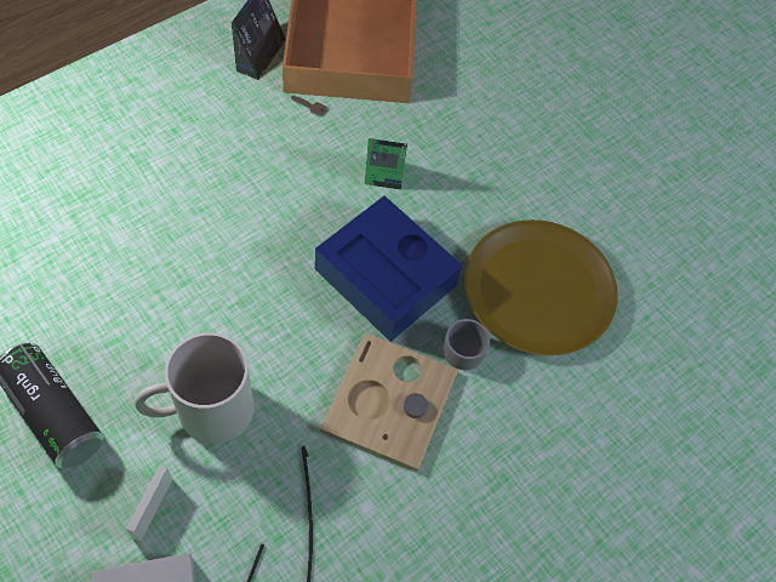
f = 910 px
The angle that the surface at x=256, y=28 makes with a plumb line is 20°.
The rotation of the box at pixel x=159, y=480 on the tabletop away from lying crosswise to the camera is 69°.
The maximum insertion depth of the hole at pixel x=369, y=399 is 0.8 cm.
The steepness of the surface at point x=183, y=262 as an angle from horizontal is 0°.
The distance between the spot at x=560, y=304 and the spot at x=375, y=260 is 22.6 cm.
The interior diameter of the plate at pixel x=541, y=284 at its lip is 17.6 cm.
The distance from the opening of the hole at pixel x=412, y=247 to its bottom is 0.9 cm.
